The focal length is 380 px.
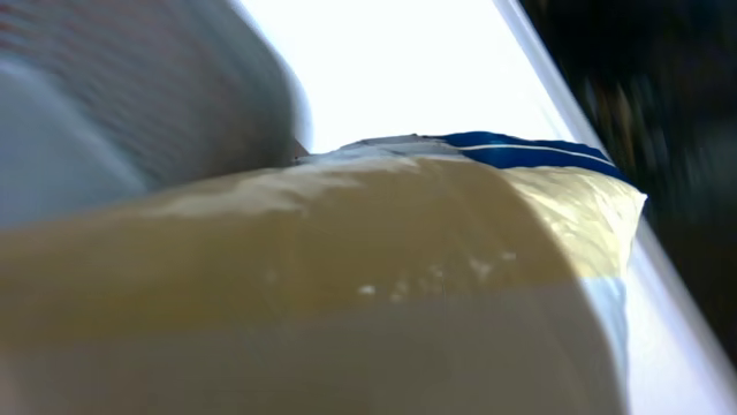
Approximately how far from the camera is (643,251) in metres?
0.559

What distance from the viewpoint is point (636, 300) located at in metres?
0.584

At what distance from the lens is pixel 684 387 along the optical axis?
63.0cm

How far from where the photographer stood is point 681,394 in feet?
2.084

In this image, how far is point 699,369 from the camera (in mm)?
615

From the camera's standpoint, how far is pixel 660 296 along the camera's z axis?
57.9cm
